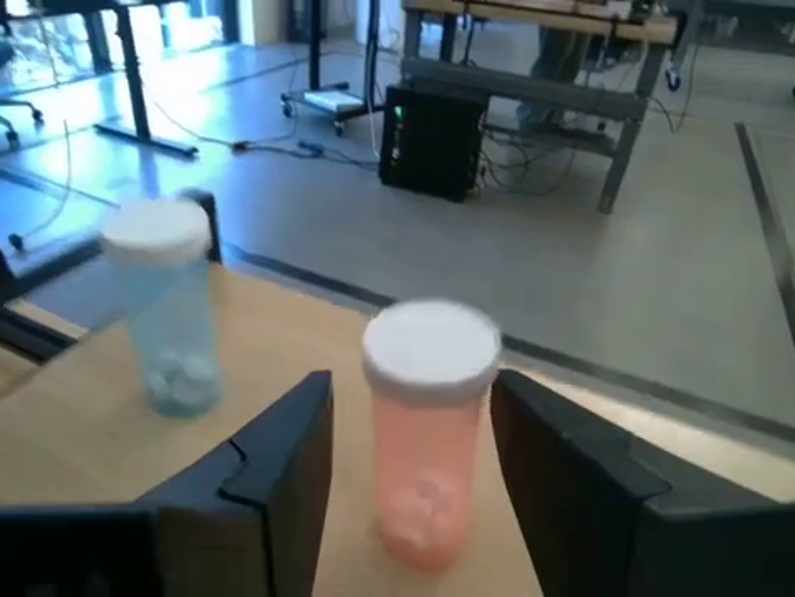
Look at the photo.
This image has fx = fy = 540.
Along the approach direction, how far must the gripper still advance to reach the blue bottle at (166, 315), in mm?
39
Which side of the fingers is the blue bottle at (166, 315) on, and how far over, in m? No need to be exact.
0.07 left
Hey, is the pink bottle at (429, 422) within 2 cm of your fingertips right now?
yes
